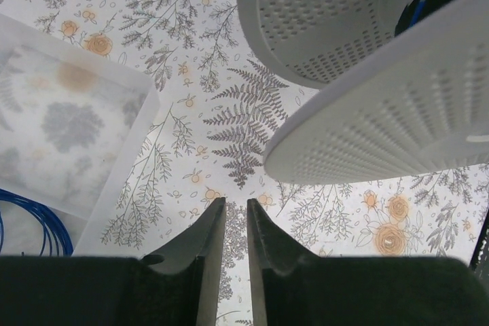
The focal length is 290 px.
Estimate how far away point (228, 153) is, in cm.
33.8
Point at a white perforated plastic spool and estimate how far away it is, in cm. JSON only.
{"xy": [312, 37], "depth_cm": 13.0}
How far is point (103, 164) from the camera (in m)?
0.315
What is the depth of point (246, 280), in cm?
31.9
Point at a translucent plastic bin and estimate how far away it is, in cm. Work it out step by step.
Location: (53, 110)
Endpoints: (9, 190), (70, 44)
Apparent span = sqrt((70 - 9)^2 + (190 - 44)^2) = 158 px
Physical span: about 16.1 cm
Distance = focal length * physical span / apparent span = 290 * 16.1 / 158 = 29.6 cm
